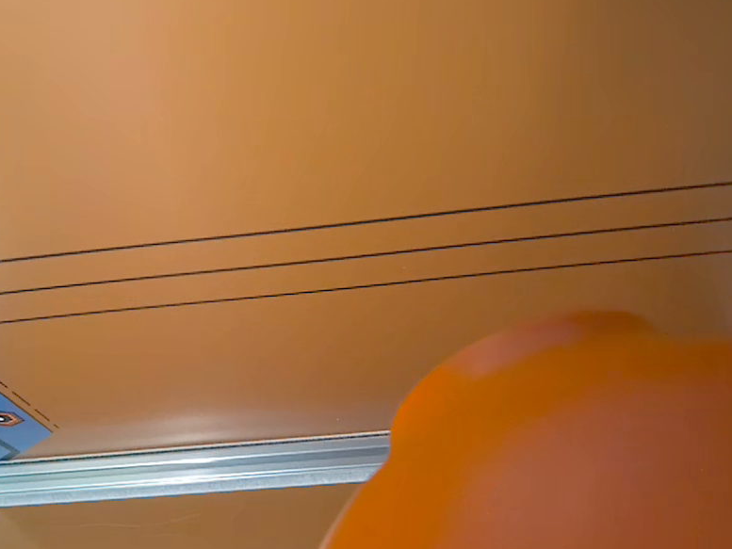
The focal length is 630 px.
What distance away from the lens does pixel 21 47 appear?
0.843 ft

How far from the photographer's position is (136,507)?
2.335 feet

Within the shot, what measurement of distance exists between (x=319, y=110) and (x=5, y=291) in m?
0.25

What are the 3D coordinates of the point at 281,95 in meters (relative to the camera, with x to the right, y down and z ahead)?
(-0.042, -0.075, 0.299)

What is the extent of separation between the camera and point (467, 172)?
14.31 inches

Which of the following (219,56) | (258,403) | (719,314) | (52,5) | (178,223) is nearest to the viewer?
(52,5)

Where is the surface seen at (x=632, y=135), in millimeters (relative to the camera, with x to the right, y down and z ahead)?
(130, -63, 357)

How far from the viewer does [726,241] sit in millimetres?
458

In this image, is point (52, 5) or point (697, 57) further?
point (697, 57)

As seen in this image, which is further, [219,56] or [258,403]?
[258,403]

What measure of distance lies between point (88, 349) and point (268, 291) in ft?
0.54

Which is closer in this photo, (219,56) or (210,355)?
(219,56)

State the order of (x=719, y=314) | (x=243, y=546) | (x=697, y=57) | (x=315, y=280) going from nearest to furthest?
(x=697, y=57) → (x=315, y=280) → (x=719, y=314) → (x=243, y=546)

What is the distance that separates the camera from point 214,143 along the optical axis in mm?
318

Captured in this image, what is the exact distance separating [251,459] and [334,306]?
1.071 ft

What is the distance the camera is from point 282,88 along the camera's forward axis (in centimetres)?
29.7

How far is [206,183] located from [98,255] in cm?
9.6

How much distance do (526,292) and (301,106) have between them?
0.24 meters

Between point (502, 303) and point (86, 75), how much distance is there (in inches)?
12.86

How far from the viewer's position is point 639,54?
1.026 feet

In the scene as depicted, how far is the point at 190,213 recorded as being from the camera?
0.36 metres

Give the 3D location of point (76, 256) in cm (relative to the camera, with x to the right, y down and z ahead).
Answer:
(-18.2, -1.1, 37.7)

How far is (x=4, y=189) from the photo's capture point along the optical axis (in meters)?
0.32
